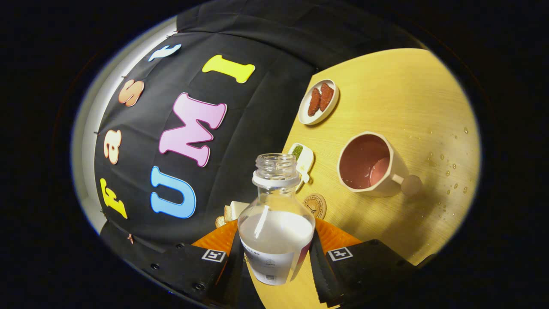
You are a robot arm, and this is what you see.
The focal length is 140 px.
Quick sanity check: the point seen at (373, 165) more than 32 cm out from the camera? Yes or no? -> No
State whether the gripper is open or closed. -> The gripper's fingers are closed around a bottle.
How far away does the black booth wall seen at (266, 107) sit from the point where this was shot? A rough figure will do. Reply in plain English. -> Somewhere near 66 cm.
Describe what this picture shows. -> A fisheye view shows a gripper with a clear bottle of white contents between its fingers, beside a light wooden table with a mug and small dishes, and a black cloth with colourful letters spelling "Fast UMI".
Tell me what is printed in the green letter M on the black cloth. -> The letter M on the black cloth is pink, not green, and nothing readable is printed in it.
